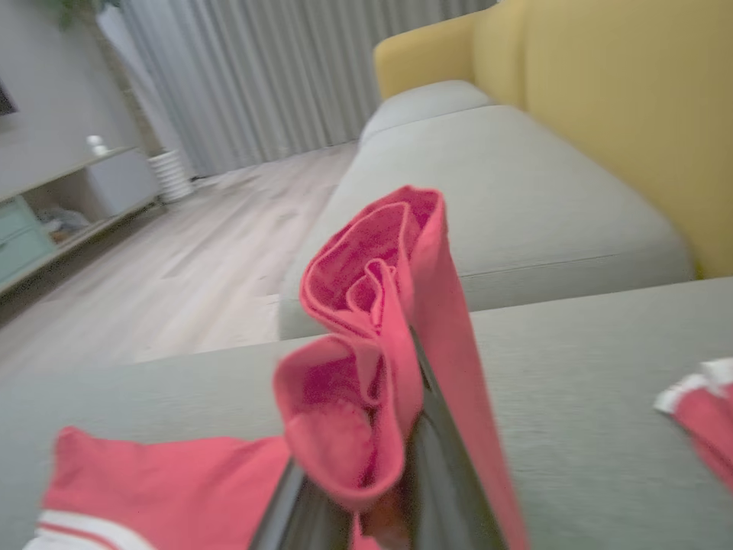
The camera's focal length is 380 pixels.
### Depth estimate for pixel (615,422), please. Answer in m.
About 0.201 metres from the camera.

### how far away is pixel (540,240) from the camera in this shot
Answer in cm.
Roughly 46.6 centimetres.

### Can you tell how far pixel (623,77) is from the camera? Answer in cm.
61.1 centimetres or so.

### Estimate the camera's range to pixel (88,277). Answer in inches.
Around 78.9 inches.

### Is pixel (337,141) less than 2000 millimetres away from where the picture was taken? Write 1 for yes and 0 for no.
0

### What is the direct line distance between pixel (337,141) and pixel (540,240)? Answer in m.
About 3.312 metres.

